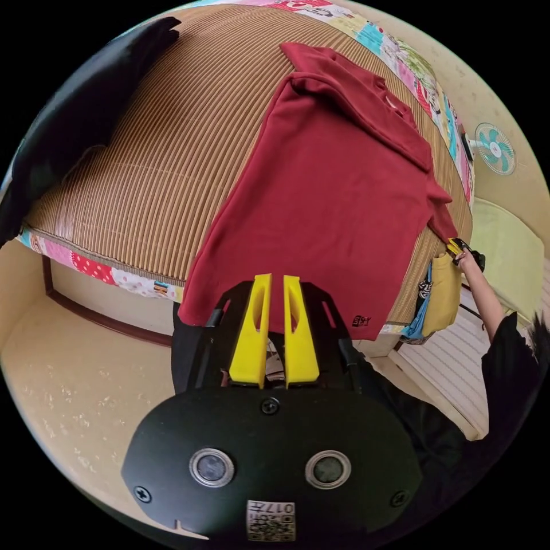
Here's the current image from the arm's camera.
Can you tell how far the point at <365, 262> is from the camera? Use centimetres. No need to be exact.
Approximately 34 cm
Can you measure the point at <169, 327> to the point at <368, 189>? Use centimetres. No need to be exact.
Approximately 167 cm
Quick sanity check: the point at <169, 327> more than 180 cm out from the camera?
Nope
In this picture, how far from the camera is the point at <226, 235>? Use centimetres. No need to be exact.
Approximately 25 cm
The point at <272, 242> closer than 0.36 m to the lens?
Yep
